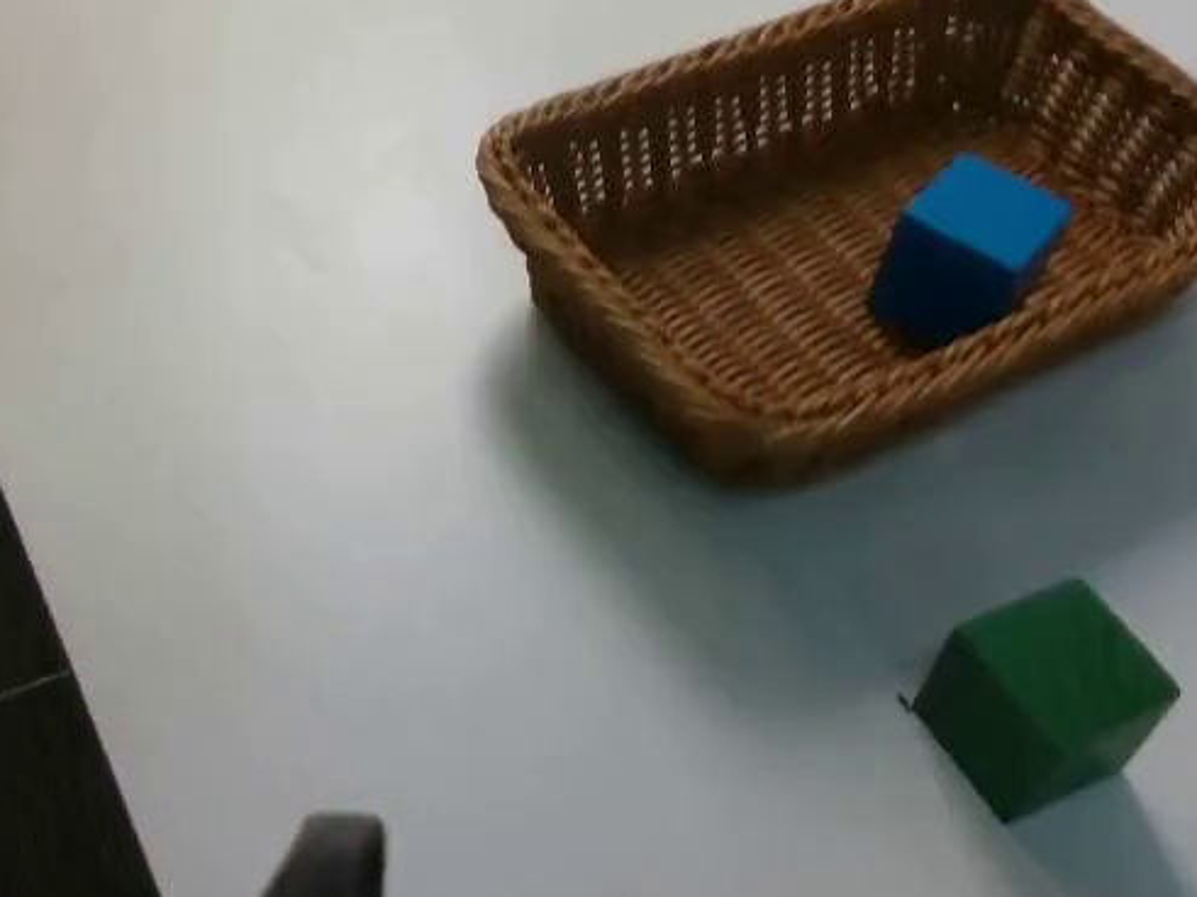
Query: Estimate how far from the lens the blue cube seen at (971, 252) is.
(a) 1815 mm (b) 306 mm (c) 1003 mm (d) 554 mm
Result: (d)
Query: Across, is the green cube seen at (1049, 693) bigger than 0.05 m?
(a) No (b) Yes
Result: (b)
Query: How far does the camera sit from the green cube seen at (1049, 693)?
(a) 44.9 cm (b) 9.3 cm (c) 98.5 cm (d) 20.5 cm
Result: (a)
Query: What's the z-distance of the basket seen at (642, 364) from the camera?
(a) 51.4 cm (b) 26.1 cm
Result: (a)
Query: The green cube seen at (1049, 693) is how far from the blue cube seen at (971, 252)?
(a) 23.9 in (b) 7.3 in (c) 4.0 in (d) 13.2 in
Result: (b)
